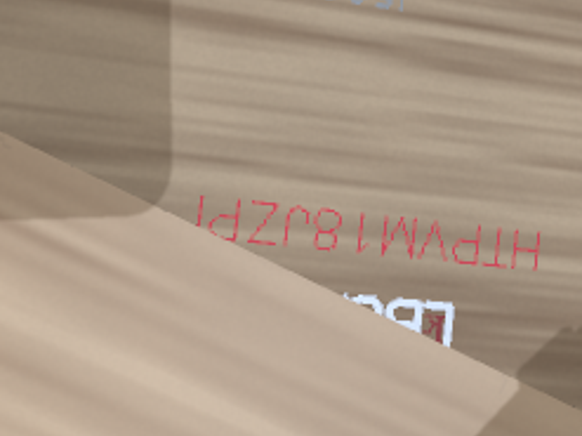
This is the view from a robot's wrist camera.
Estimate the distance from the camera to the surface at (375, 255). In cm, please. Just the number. 15.1
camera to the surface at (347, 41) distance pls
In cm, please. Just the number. 15.0
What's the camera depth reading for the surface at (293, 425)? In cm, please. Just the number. 15.0
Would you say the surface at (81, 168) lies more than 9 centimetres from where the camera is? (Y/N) Y
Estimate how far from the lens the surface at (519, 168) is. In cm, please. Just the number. 15.3
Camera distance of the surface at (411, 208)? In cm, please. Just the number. 15.1
